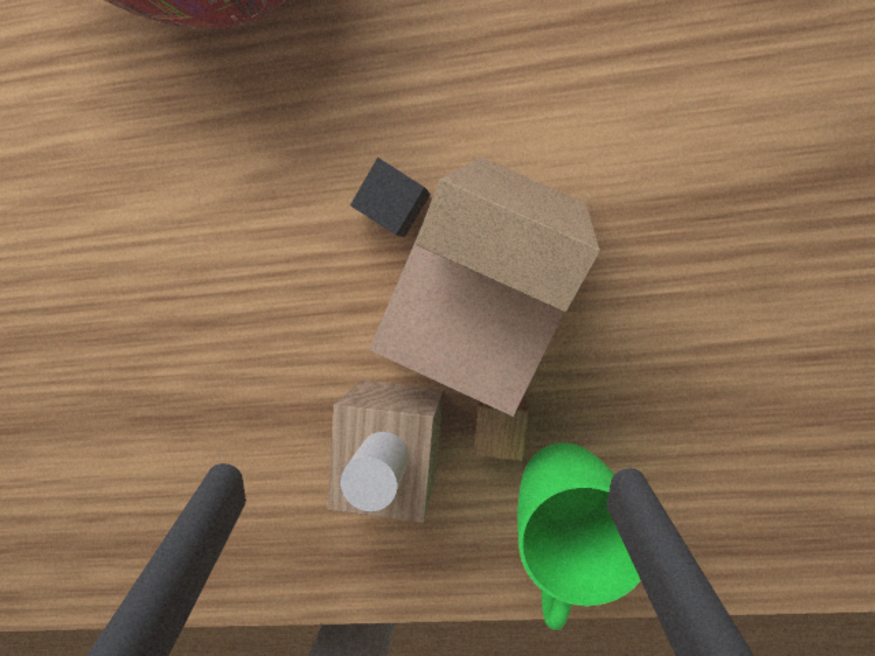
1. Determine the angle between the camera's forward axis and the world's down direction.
10 deg
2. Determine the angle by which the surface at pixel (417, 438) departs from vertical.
90 deg
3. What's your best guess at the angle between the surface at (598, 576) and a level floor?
88 deg
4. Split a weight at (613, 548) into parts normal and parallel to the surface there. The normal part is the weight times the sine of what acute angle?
4 deg
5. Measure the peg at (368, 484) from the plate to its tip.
1.5 in
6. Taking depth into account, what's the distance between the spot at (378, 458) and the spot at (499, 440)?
3.8 in
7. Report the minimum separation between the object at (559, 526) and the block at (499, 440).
0.3 in
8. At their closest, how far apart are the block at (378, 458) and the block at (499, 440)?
1.0 in
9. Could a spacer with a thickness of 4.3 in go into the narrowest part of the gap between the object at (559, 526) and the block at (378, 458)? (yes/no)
no
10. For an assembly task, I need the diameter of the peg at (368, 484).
1.2 in
